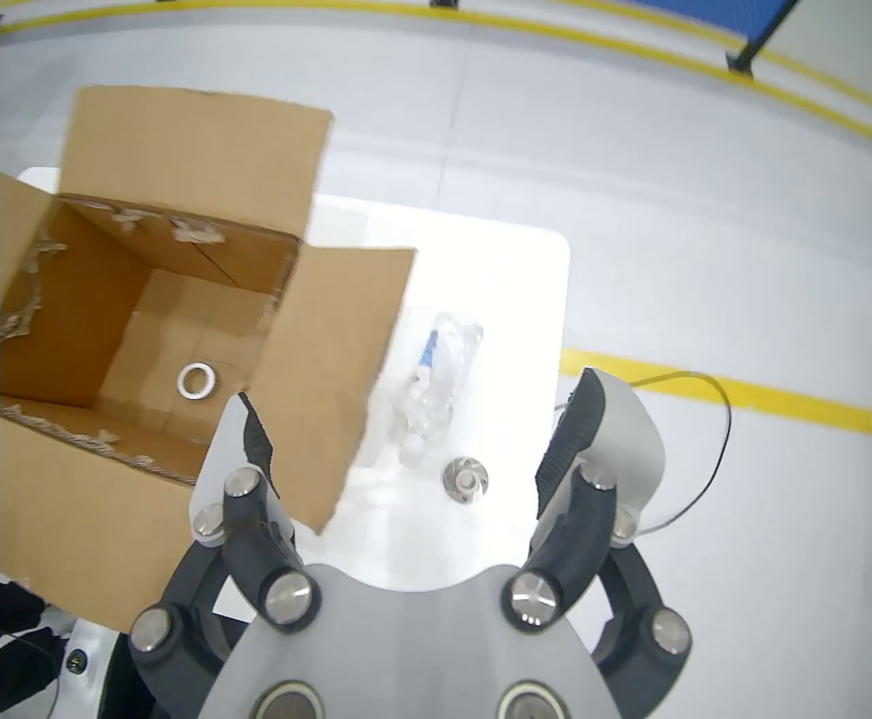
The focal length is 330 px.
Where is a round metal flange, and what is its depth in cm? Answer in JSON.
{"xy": [464, 478], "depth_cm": 41.0}
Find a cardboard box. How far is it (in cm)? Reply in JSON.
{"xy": [167, 253], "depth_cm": 40.4}
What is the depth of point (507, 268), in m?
0.488
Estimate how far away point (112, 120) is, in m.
0.322
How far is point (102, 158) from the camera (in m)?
0.323
